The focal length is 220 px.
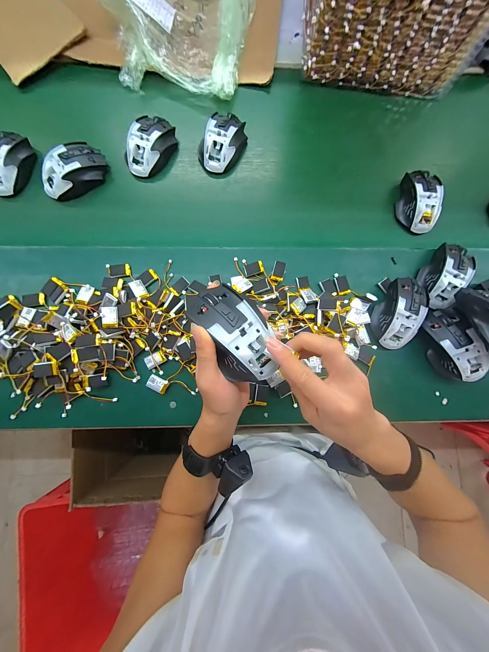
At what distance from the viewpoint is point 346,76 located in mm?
448

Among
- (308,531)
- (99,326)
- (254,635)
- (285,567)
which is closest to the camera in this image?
(254,635)

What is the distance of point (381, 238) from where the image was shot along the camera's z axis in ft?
1.370

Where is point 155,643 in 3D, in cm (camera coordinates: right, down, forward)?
(-7.2, 25.8, 18.2)

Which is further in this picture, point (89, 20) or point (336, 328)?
point (89, 20)

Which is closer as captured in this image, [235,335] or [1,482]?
[235,335]

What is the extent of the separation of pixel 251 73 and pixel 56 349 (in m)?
0.631

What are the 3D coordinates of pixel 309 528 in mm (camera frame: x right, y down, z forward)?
(79, 248, 273)

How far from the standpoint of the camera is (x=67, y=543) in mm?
800

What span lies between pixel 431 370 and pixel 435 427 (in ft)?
3.439

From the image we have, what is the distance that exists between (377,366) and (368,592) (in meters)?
0.271

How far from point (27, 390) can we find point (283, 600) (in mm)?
422

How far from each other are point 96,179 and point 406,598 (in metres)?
0.674

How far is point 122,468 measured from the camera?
2.669ft

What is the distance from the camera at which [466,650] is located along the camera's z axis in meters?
0.162

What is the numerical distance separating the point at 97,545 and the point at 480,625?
1.195 m

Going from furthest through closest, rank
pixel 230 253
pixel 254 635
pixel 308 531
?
pixel 230 253 > pixel 308 531 > pixel 254 635

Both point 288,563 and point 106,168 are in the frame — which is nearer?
point 288,563

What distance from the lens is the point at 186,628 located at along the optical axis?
0.182 m

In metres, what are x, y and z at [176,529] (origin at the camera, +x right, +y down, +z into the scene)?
(-0.089, 0.268, 0.294)

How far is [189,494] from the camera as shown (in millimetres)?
319

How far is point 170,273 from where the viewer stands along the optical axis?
383 mm

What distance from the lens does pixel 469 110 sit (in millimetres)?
544
